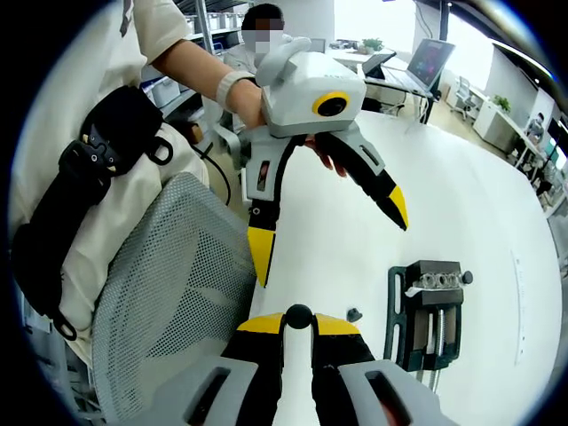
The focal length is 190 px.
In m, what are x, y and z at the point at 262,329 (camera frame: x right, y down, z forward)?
(-0.015, 0.051, 0.081)

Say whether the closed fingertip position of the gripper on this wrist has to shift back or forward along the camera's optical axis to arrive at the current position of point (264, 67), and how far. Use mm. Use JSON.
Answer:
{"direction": "back", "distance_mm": 29}

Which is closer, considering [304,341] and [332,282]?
[304,341]

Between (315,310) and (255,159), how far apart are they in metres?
0.19

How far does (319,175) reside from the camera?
1.139 ft

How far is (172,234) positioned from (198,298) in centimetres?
9.2

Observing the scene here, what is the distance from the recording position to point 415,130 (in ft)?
1.44

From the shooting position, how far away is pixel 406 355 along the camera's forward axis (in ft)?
0.53

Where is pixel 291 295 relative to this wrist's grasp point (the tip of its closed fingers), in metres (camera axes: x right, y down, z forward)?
(-0.007, 0.031, 0.113)

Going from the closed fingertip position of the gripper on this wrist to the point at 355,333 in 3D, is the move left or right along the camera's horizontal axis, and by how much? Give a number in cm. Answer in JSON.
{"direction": "right", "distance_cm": 2.5}

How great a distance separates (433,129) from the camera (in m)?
0.45

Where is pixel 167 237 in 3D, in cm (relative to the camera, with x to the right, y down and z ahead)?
(-13.8, 1.3, 17.2)

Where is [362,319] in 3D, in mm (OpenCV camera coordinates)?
(90, 124, 212)

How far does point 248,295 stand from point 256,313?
0.06 m

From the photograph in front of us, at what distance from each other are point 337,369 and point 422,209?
341 millimetres

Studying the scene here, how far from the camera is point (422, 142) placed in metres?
0.41

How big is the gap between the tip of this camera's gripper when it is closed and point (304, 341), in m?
0.12

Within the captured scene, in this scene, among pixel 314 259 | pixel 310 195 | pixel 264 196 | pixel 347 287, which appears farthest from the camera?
pixel 310 195

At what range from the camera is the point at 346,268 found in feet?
0.83

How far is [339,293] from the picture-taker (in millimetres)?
235

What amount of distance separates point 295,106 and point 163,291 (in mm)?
226

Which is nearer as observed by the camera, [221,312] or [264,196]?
[264,196]

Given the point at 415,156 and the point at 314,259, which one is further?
the point at 415,156

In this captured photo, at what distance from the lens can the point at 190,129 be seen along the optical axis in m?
1.38

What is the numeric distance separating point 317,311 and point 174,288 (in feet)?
0.59

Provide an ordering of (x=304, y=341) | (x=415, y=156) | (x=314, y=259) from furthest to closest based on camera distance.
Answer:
(x=415, y=156) > (x=314, y=259) > (x=304, y=341)

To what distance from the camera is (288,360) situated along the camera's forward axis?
19.2cm
